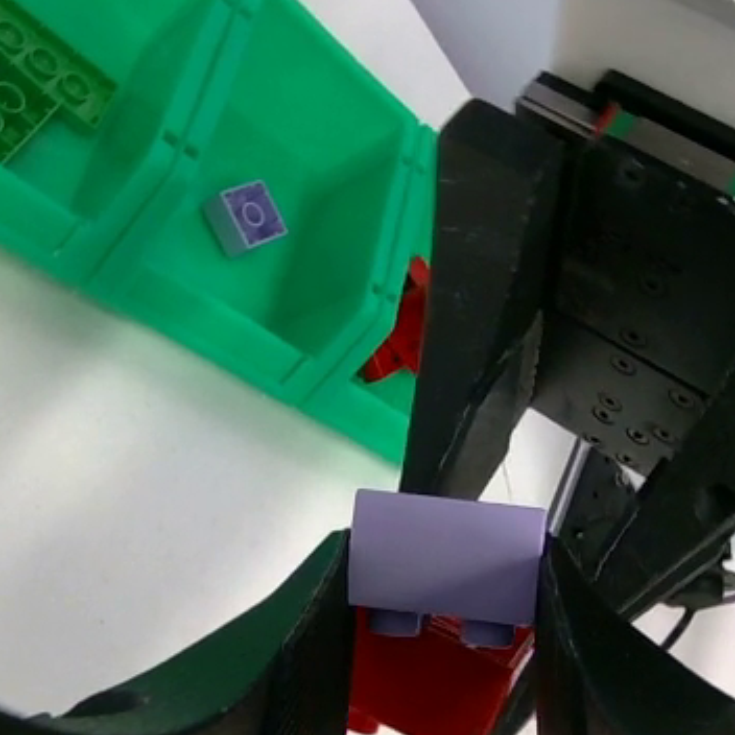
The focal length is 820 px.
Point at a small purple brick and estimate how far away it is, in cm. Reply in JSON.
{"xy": [424, 554], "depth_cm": 13.6}
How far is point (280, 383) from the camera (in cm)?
42.2
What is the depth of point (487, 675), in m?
0.15
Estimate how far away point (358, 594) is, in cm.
13.5
